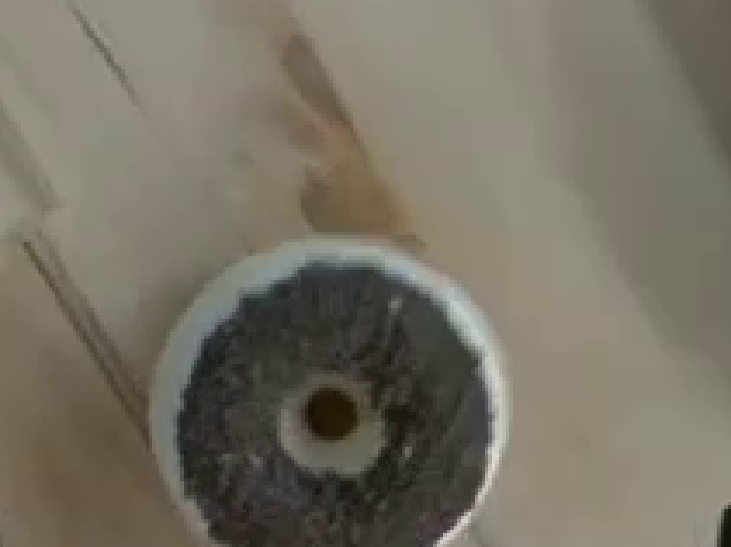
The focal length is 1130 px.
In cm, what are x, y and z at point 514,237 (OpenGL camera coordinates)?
(2.2, 0.5, -17.6)

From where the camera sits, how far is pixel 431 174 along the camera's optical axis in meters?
0.174

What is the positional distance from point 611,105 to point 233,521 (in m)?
0.083

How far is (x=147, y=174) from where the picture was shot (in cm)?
17.2

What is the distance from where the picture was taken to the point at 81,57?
0.170 meters

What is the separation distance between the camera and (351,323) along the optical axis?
159 millimetres

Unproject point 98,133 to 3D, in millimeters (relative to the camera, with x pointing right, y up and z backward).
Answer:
(-41, 21, -171)

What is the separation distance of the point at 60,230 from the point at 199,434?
0.128 feet

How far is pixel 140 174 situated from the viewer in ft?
0.563

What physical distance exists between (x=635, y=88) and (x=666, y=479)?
0.198 ft

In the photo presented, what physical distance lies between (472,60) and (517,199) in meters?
0.022

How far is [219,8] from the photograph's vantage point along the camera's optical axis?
0.560 ft

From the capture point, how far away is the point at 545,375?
178 mm

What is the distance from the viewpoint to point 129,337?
17.3cm

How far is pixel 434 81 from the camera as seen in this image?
17.3 centimetres

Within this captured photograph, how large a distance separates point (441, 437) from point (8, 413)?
0.069 m

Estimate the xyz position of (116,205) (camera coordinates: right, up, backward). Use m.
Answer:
(-0.038, 0.010, -0.172)
